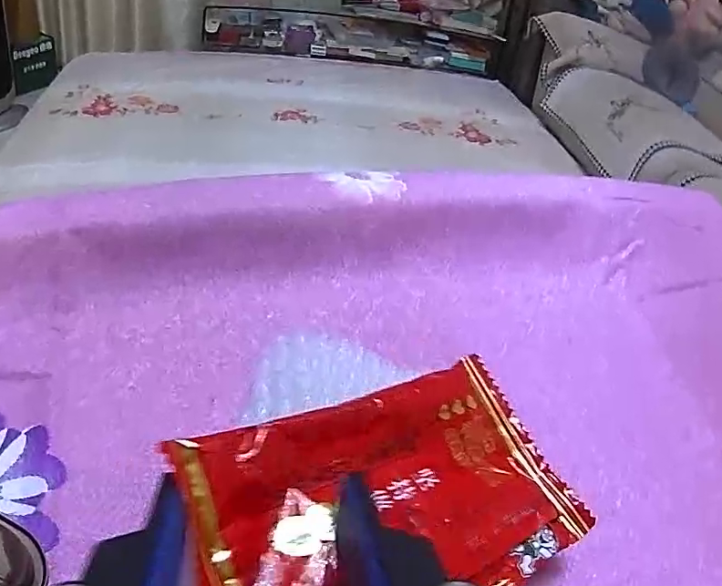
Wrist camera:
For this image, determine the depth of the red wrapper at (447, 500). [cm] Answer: 12.7
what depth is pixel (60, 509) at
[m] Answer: 0.134
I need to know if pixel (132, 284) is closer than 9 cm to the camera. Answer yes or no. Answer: No.
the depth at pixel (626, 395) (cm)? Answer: 21.2
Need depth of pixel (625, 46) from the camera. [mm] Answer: 1795
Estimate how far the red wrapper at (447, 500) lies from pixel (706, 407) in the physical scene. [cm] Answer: 16.5
